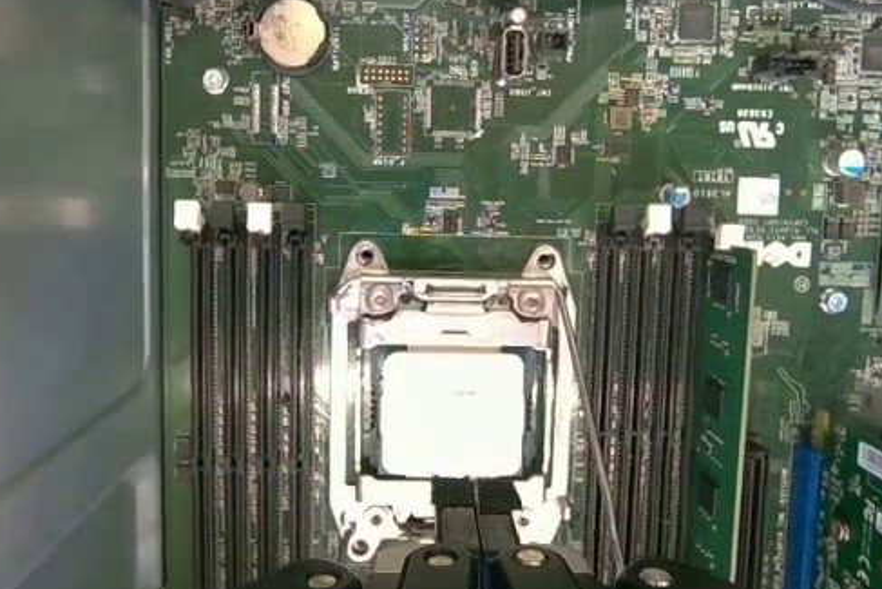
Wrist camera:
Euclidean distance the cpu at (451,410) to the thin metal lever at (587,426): 4.5 cm
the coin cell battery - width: 2.0 cm
